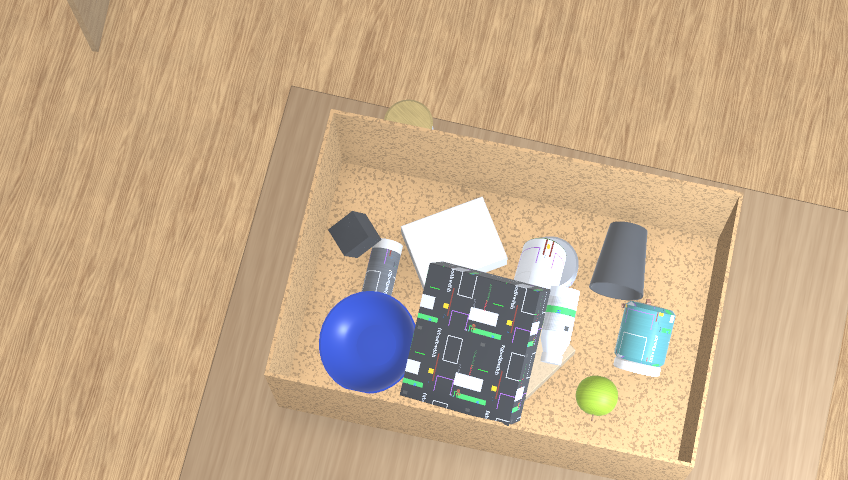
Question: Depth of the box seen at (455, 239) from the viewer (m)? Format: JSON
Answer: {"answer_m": 2.8}

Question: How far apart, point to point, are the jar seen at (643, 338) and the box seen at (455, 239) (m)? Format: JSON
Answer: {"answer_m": 0.3}

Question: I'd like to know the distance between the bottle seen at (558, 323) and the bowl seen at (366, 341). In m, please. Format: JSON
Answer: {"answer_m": 0.3}

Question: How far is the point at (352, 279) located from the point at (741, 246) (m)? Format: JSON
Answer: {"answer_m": 0.6}

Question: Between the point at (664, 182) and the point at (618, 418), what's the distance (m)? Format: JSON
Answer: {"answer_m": 0.4}

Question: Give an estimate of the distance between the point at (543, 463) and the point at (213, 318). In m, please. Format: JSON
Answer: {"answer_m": 1.2}

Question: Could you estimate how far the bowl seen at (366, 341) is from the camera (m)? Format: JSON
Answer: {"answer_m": 2.7}

